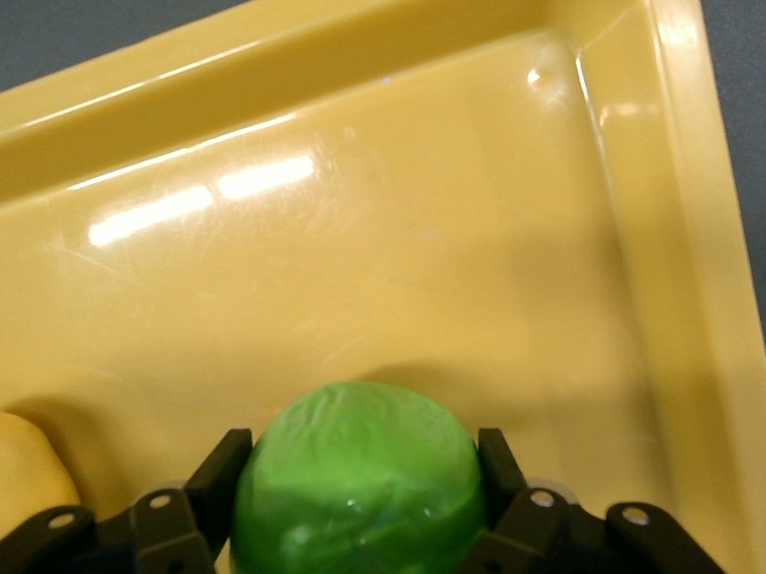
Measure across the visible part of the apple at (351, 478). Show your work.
Real size ≈ 6.4 cm
Edge pixels: (241, 478), (481, 478)
Size in pixels = 481 − 241 = 240 px
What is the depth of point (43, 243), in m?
0.185
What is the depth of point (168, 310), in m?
0.184
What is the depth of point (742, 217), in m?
0.159
